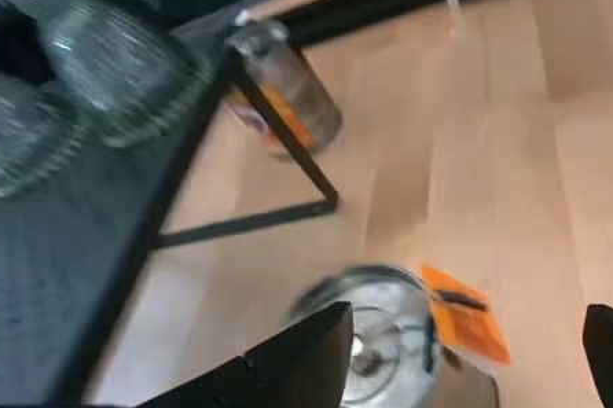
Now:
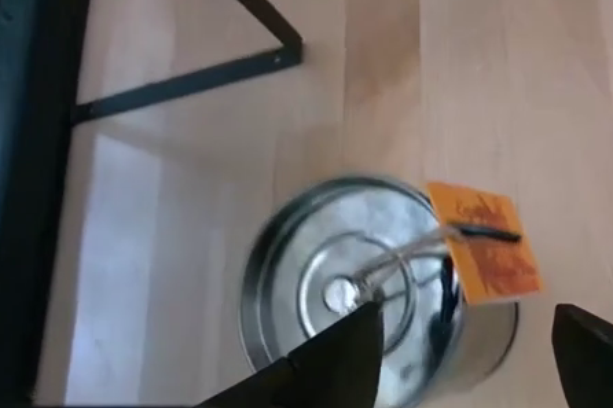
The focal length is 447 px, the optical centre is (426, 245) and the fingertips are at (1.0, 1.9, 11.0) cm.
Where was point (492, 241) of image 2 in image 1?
[466, 308]
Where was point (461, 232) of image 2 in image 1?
[442, 299]
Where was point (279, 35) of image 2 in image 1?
[323, 190]
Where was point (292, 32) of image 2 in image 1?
[331, 189]
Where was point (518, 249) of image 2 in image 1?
[486, 318]
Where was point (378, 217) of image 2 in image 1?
[384, 298]
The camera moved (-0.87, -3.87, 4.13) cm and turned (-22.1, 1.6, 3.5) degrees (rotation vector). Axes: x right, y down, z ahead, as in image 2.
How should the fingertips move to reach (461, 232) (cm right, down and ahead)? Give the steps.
In image 1: (442, 299)
Lens distortion: small
Without the rotation = (442, 299) rotated by (22.1, -1.6, -3.5) degrees = (428, 123)
Parallax in y = 123 − 232 = -109 px
Pixels from centre = 123 − 245 = -122 px
Depth = (focal length × move down − pixels from centre × move ahead) / parallax = (447 × (-3.87) − (-122) × 4.13) / (-109) = (-1729.89 − (-503.86)) / (-109) = -1226.03 / (-109) = 11.2 cm
Right of the camera = (x − centre x) × depth / focal length = (461 − 426) × 11.2 / 447 = 0.9 cm
Down from the camera = (y − centre y) × depth / focal length = (232 − 245) × 11.2 / 447 = -0.3 cm
Offset = (right, down, depth) − fingertips = (0.9, -0.3, 11.2) − (1.0, 1.9, 11.0) = (-0.1, -2.2, 0.2) cm
Between the fingers? no
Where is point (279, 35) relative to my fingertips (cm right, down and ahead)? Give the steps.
In image 1: (323, 190)
Lens distortion: small, but the point shifts too little to triangulate reliably
Depth ≈ 25.5 cm
Right of the camera = (x − centre x) × depth / focal length = (279 − 426) × 25.5 / 447 = -8.4 cm
Down from the camera = (y − centre y) × depth / focal length = (35 − 245) × 25.5 / 447 = -12.0 cm
Offset = (right, down, depth) − fingertips = (-8.4, -12.0, 25.5) − (1.0, 1.9, 11.0) = (-9.4, -13.9, 14.5) cm
Between the fingers? no
